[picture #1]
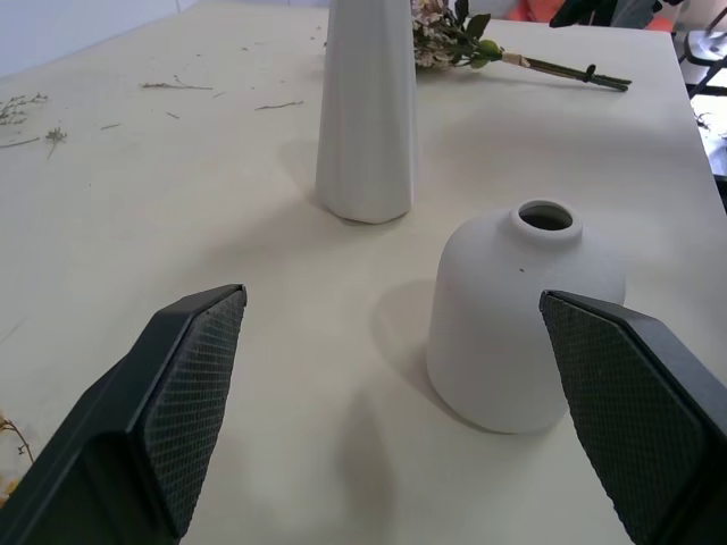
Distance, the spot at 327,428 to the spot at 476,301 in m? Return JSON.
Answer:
{"answer_m": 0.092}
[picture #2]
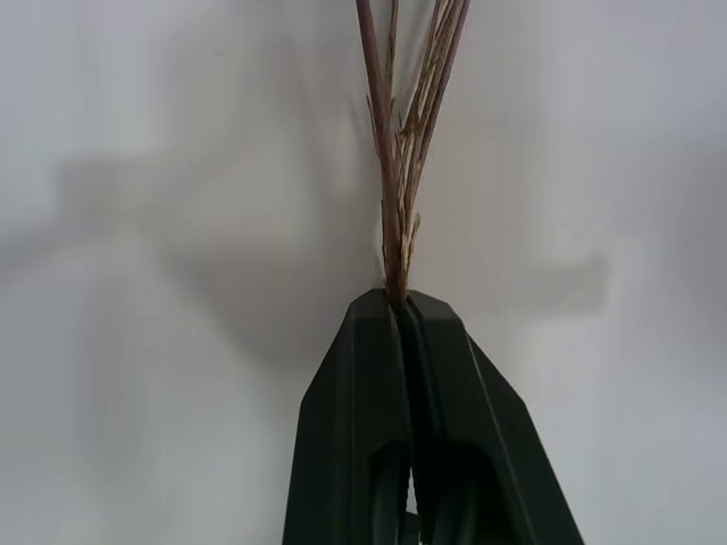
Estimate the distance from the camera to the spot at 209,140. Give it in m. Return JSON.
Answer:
{"answer_m": 0.102}
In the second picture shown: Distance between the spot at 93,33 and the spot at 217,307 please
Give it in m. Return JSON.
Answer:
{"answer_m": 0.065}
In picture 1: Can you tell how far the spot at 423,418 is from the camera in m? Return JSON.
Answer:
{"answer_m": 0.206}
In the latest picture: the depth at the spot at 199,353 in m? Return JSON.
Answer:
{"answer_m": 0.112}
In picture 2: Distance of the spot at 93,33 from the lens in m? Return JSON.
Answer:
{"answer_m": 0.095}
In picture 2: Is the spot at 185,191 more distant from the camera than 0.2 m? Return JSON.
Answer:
{"answer": false}
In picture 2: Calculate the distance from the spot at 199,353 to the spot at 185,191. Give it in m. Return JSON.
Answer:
{"answer_m": 0.040}
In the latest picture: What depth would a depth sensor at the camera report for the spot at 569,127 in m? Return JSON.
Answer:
{"answer_m": 0.109}
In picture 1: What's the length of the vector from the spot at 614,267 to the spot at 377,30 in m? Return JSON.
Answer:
{"answer_m": 0.182}
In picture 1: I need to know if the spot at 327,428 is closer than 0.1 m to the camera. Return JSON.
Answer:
{"answer": false}
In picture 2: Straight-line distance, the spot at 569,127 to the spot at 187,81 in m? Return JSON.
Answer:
{"answer_m": 0.090}
